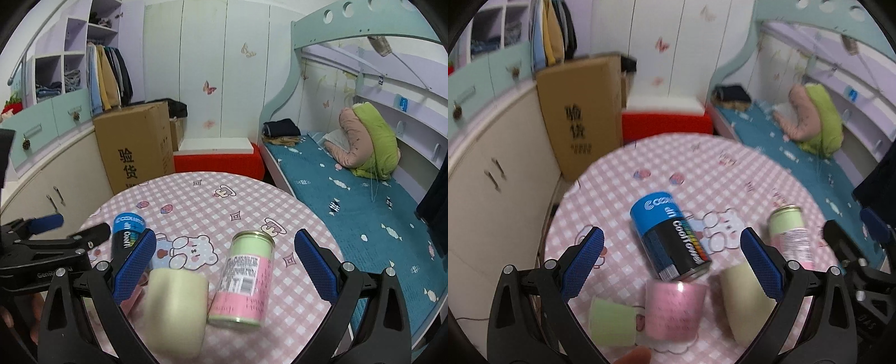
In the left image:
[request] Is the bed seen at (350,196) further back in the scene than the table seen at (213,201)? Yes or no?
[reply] yes
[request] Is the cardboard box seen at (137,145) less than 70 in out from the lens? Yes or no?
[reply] yes
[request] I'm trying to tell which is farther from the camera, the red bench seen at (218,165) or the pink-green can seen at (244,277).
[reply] the red bench
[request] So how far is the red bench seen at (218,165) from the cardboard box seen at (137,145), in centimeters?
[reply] 68.2 cm
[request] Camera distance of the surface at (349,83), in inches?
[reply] 51.4 in
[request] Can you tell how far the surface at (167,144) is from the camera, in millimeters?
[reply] 1125 mm
